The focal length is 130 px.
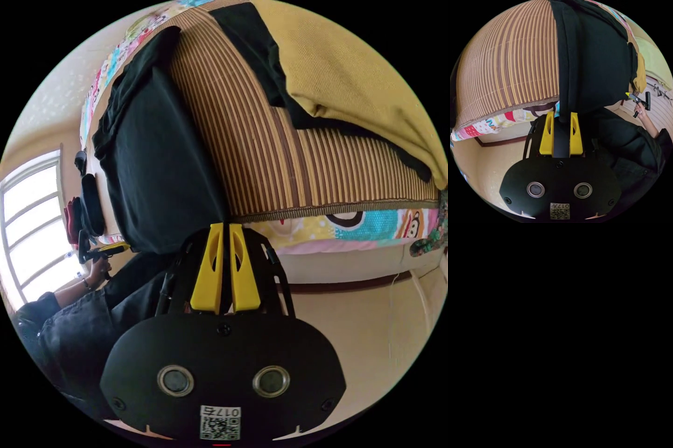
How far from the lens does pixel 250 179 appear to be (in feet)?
0.421

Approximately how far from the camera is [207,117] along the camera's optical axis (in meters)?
0.122

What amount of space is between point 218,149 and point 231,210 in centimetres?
7.3

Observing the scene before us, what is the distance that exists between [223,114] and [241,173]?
73 millimetres

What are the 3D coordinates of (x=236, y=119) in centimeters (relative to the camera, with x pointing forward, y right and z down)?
(10.9, 1.4, -11.5)

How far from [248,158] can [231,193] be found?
0.043 metres

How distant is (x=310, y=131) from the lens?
3.38 inches

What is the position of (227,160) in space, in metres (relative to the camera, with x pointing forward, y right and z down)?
(0.132, 0.004, -0.075)

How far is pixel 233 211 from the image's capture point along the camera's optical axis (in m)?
0.153

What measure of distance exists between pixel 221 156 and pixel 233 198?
4.9 cm

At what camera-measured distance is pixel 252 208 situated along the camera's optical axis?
13.9 cm

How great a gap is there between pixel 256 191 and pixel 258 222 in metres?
0.036

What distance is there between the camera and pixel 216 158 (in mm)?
140

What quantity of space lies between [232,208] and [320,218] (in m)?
0.097

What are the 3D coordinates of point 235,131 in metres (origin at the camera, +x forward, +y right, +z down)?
(0.115, 0.012, -0.103)

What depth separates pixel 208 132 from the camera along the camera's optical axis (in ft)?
0.428

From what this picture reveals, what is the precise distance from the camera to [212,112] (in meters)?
0.116

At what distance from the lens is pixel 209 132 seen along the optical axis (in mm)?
129
